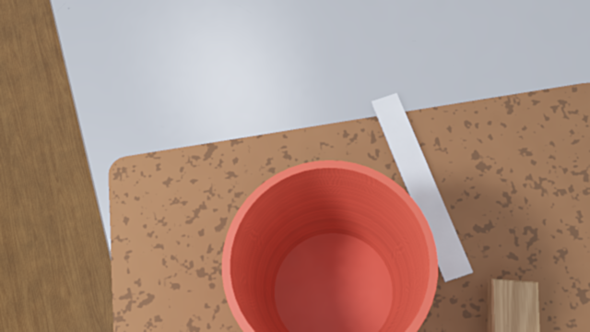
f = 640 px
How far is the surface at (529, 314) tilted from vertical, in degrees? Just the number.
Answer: 90
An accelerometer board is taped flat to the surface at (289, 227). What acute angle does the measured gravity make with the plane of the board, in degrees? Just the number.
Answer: 12
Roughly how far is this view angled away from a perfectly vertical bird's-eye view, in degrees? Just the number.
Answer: 21
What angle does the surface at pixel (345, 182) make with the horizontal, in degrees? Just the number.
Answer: 86
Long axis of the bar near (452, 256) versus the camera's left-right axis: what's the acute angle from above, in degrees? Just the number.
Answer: 72
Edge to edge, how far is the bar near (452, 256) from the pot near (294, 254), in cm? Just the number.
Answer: 3.2
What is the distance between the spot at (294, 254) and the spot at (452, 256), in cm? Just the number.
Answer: 12.0
